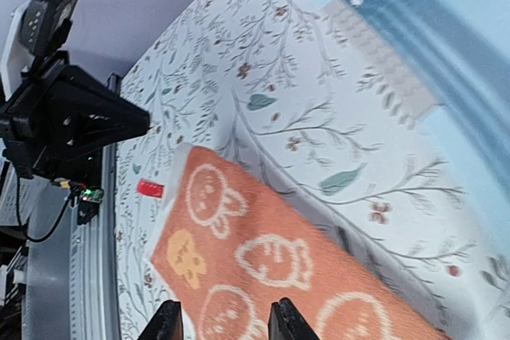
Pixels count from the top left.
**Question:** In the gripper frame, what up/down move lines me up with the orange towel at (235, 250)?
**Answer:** Down by 7.3cm

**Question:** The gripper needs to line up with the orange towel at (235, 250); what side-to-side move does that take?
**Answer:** Right by 0.9cm

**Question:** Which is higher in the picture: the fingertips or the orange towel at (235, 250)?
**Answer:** The orange towel at (235, 250)

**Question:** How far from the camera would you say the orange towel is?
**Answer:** 22.3cm

